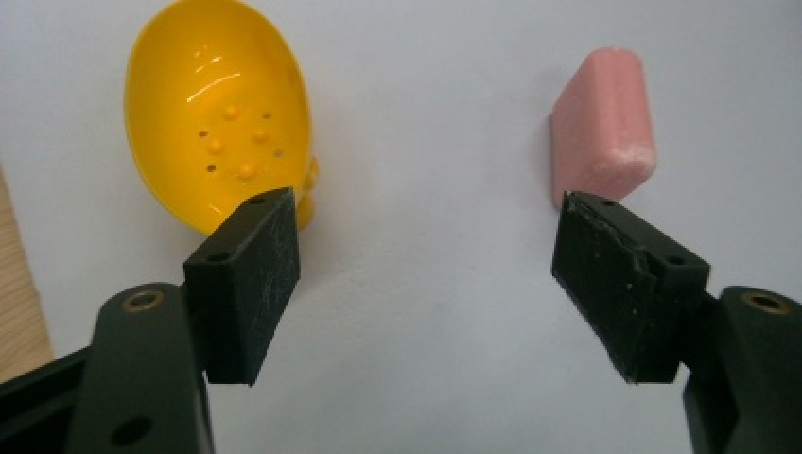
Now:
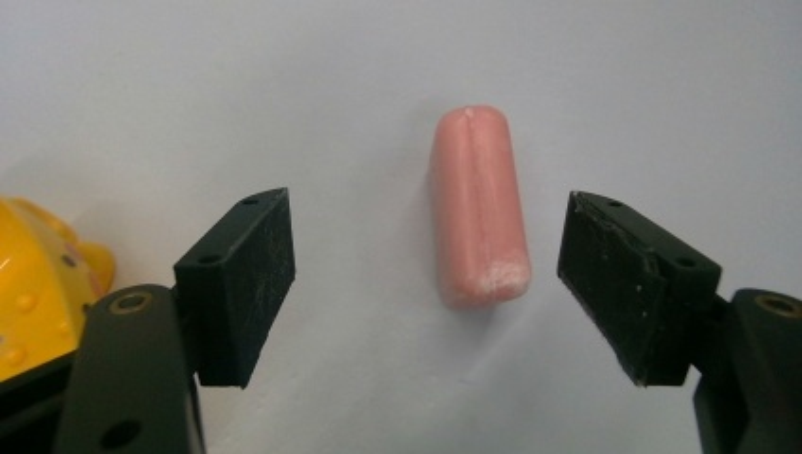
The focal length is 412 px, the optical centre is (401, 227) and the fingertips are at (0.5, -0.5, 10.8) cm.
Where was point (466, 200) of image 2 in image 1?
[609, 107]
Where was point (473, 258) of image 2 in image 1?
[616, 137]
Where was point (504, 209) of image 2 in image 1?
[640, 113]
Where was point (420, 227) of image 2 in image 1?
[538, 152]
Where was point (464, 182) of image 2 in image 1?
[605, 98]
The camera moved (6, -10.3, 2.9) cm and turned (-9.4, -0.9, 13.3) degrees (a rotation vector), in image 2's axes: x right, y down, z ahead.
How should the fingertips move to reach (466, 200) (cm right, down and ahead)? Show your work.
Match in image 1: (609, 107)
Lens distortion: small
Corrected for the turn = (609, 107) rotated by (9.4, 0.9, -13.3) degrees = (589, -22)
Disparity in y = -22 - 200 = -222 px
Pixels from centre = -22 - 227 = -249 px
Depth = (focal length * move down - pixels from centre * move ahead) / disparity = (412 * (-10.3) - (-249) * 2.9) / (-222) = (-4243.6 - (-722.1)) / (-222) = -3521.5 / (-222) = 15.9 cm
Right of the camera = (x - centre x) * depth / focal length = (466 - 401) * 15.9 / 412 = 2.5 cm
Down from the camera = (y - centre y) * depth / focal length = (200 - 227) * 15.9 / 412 = -1.0 cm
Offset = (right, down, depth) - fingertips = (2.5, -1.0, 15.9) - (0.5, -0.5, 10.8) = (2.0, -0.5, 5.1) cm
Is that point where the fingertips would close? no
